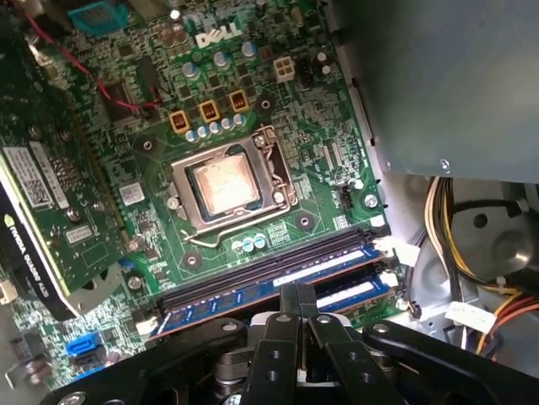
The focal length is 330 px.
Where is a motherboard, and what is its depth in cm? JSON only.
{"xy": [184, 158], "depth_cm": 19.9}
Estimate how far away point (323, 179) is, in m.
0.206
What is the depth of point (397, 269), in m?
0.216
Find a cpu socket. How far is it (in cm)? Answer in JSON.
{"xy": [234, 186], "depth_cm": 19.9}
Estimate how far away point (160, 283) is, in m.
0.210
